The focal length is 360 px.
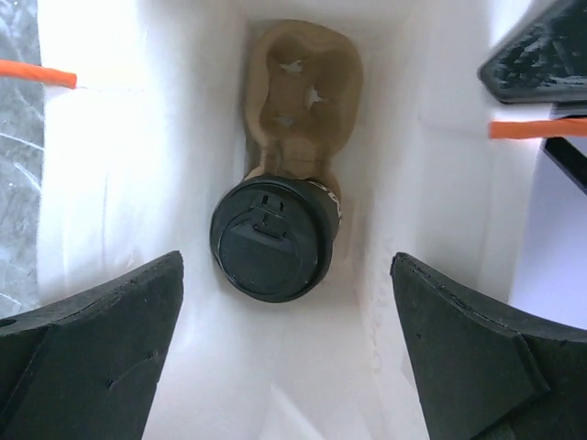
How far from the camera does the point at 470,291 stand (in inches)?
4.01

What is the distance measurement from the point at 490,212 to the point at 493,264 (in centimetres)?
1.7

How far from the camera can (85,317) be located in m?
0.08

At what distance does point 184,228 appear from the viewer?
0.18m

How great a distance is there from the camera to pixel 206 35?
6.87 inches

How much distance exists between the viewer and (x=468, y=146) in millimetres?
125

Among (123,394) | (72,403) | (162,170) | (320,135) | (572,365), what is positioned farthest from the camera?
(320,135)

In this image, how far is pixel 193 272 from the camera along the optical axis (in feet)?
0.64

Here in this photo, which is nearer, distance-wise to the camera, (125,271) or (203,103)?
(125,271)

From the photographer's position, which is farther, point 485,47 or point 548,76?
point 485,47

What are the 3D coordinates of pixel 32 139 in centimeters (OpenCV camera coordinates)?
(-19.2, -5.6, 25.6)

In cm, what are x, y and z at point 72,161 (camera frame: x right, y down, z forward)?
(-7.3, -1.8, 11.4)

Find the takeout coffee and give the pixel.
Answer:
[271, 242]

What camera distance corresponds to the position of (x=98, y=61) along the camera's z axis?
4.60 inches

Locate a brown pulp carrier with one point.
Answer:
(302, 87)

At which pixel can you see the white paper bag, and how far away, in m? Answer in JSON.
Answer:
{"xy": [111, 156], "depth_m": 0.127}

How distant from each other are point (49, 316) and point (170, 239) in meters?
0.09

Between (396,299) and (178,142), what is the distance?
0.395 feet

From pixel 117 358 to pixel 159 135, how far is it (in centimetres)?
9.3

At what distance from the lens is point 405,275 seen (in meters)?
0.13
